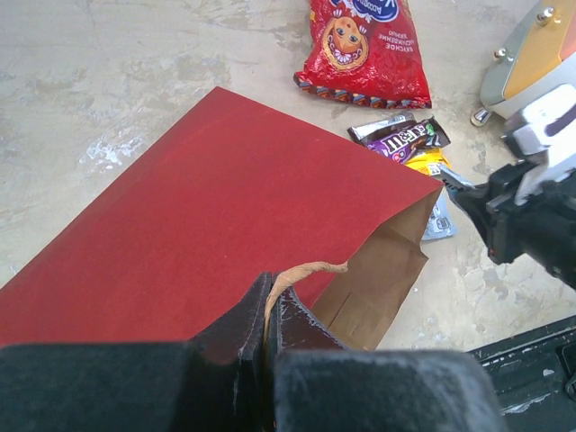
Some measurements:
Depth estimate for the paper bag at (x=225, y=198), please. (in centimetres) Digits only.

25.7

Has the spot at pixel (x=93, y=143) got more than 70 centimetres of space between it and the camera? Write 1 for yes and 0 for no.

0

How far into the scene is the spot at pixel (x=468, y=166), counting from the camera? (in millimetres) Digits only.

539

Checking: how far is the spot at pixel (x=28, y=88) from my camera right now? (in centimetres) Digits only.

43.7

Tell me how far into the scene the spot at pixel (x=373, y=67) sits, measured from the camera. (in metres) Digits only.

0.475

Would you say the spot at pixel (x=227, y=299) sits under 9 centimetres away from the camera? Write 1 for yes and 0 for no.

0

